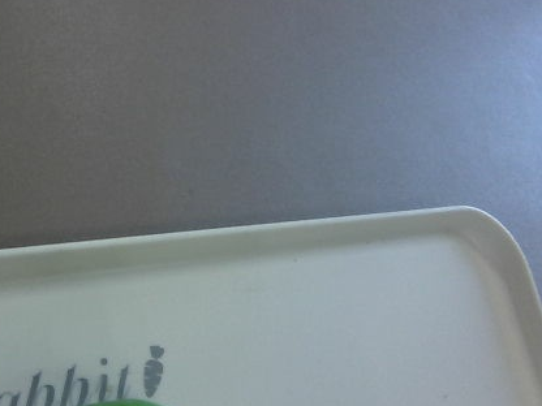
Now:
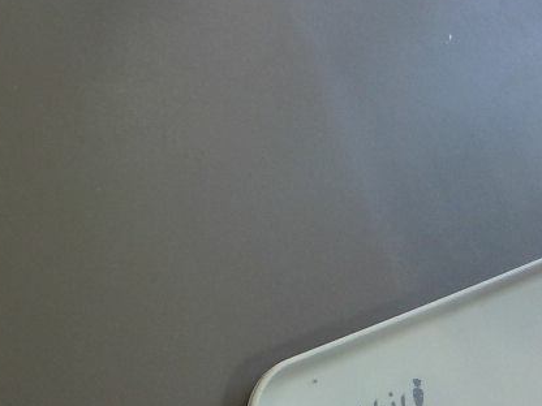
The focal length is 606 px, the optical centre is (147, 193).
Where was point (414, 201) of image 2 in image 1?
[226, 96]
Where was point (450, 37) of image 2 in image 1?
out of view
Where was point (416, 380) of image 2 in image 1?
[156, 348]
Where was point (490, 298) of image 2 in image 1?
[311, 254]
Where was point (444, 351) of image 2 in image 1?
[218, 314]
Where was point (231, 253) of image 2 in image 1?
out of view
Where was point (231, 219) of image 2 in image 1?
out of view
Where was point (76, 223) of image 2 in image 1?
out of view
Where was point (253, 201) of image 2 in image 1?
out of view
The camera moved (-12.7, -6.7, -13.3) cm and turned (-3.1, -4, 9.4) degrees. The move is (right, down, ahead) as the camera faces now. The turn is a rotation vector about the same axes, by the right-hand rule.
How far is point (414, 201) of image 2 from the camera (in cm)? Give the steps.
Same point in image 1: (226, 96)
Lens distortion: small
Corrected for the turn = (226, 96) rotated by (3.1, 4, -9.4) degrees = (250, 46)
Shift in x = 250 - 414 = -164 px
Pixels from centre = 250 - 147 = 103 px
Depth = (focal length * move right - pixels from centre * move ahead) / shift = (606 * (-12.7) - 103 * (-13.3)) / (-164) = (-7696.2 - (-1369.9)) / (-164) = -6326.3 / (-164) = 38.6 cm
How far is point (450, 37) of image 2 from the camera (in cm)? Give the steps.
Same point in image 1: out of view, so can't triangulate
Estimated depth ≈ 44.5 cm
